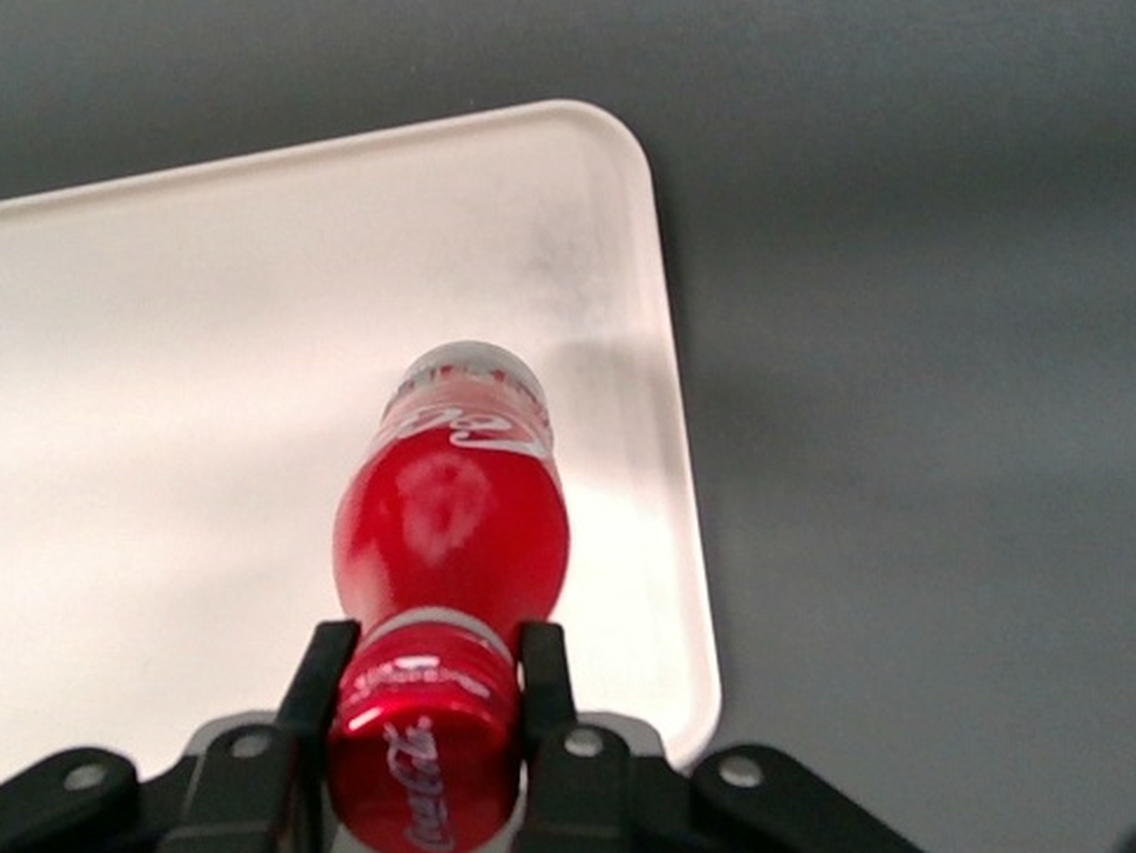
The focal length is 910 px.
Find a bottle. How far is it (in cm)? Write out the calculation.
Location: (450, 533)
Opposite edges: (344, 599), (554, 604)
Size in the image = √((554 - 344)² + (604 - 599)²) = 210 px
Actual size ≈ 4.0 cm
Distance from the camera = focal length · actual size / size in the image = 910 · 4.0 / 210 = 17.3 cm
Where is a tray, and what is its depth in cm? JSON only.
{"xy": [85, 408], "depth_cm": 37.8}
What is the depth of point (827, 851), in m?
0.087
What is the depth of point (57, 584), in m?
0.387
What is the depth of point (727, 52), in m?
0.339
